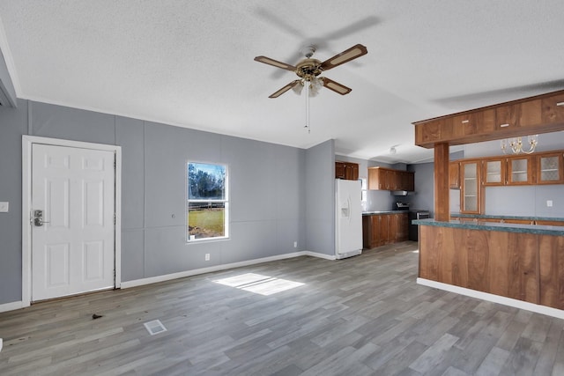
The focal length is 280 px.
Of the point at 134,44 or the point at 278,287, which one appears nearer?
the point at 134,44

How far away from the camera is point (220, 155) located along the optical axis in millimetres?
5238

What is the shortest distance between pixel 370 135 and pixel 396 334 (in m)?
4.46

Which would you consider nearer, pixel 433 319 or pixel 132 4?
pixel 132 4

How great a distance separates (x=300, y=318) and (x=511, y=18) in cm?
342

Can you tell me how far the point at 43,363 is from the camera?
2.27 m

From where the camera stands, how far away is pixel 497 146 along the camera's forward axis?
6367mm

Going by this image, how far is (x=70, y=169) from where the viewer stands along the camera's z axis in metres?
3.79

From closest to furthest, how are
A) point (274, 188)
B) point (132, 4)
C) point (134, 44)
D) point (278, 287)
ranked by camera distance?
point (132, 4) → point (134, 44) → point (278, 287) → point (274, 188)

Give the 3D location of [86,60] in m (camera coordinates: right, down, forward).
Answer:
(-2.06, -1.35, 2.90)

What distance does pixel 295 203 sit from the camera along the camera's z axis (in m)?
6.48

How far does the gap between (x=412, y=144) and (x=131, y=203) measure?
675 centimetres

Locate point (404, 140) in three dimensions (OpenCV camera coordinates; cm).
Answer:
(303, -118, 684)

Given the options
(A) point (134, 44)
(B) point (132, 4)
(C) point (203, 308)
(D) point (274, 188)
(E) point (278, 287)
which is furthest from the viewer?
(D) point (274, 188)

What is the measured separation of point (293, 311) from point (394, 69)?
10.3 feet

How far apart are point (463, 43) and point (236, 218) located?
4317 mm

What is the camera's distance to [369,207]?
27.9ft

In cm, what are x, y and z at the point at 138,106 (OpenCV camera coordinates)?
(-208, -118, 399)

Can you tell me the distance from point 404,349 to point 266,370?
125 centimetres

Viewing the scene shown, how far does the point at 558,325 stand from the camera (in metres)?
2.92

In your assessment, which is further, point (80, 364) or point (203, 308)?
point (203, 308)

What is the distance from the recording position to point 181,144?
187 inches

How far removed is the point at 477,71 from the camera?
3184 millimetres
